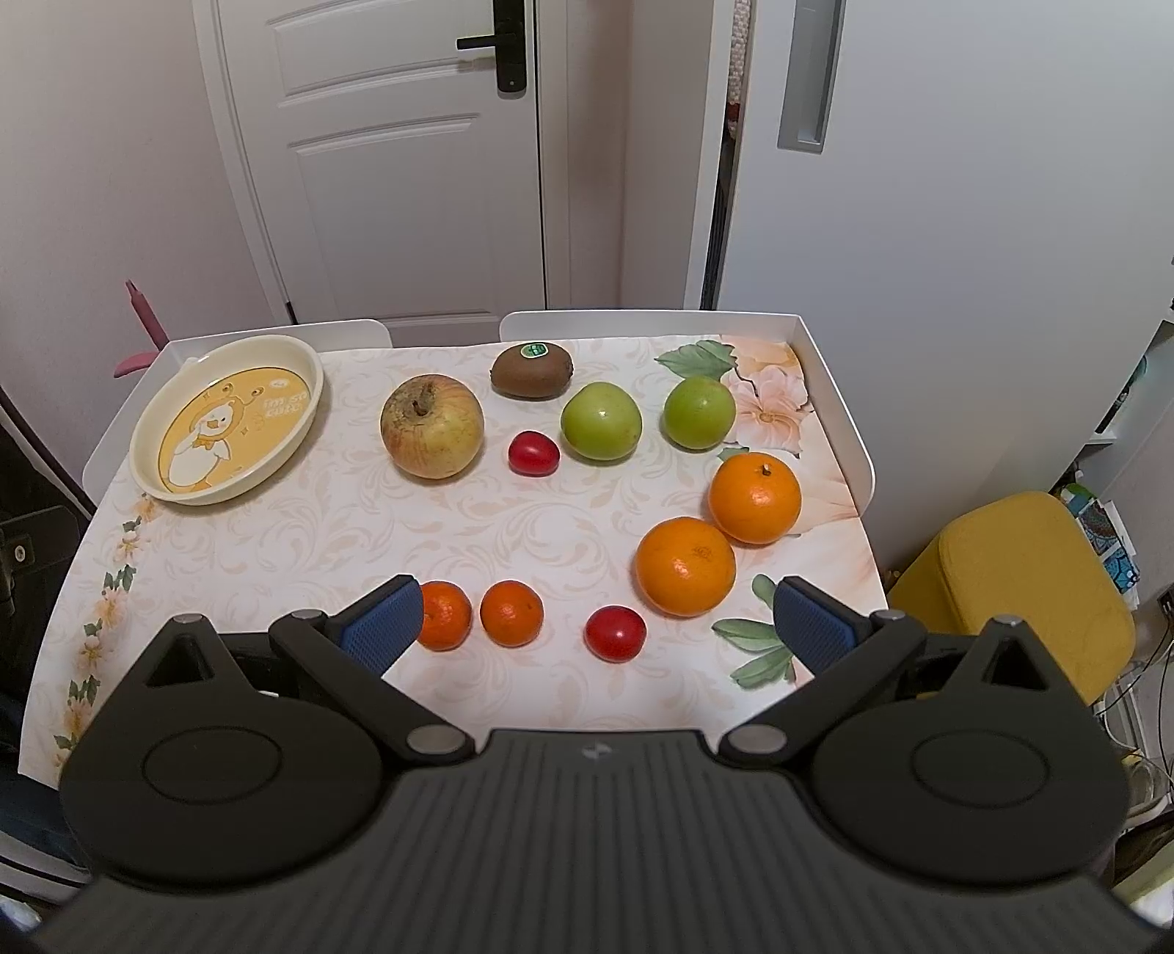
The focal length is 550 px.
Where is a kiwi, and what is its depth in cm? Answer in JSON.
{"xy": [530, 370], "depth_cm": 41.8}
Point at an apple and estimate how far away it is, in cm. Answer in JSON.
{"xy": [431, 425], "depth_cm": 34.2}
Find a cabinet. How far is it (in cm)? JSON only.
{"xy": [954, 183], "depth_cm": 42.5}
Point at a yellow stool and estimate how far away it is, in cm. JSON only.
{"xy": [1019, 580], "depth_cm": 66.8}
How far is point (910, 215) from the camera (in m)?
0.458
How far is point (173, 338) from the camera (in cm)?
93.8
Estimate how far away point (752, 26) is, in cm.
33.2
